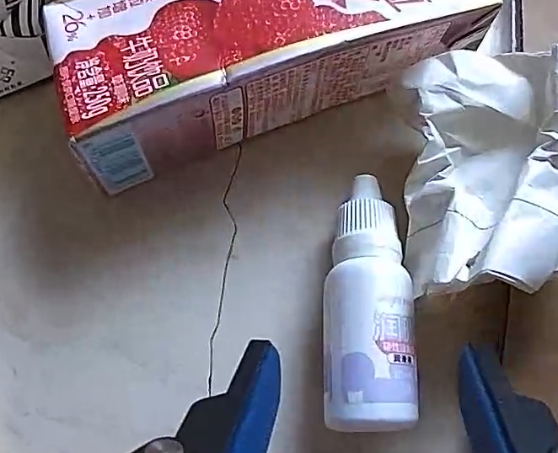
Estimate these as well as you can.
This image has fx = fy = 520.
What's the camera depth reading for the small white dropper bottle near (369, 329)? [meters] Reply in plain English. I'd say 0.117 metres.
Please tell me the depth of the strawberry milk carton near (264, 34) as seen from the camera. [meters] Reply in plain English. It's about 0.132 metres away.
Which is the more faraway one, the spot at (382, 411) or the spot at (6, 263)? Reply in plain English. The more distant is the spot at (6, 263).
Calculate the distance from the spot at (555, 112) to the strawberry milk carton near (264, 34). [meters] Reply in plain English. About 0.080 metres, straight-line.
Using depth, how far is the small white dropper bottle near (369, 329) from the spot at (6, 263)? [meters] Reply in plain English. About 0.111 metres, straight-line.
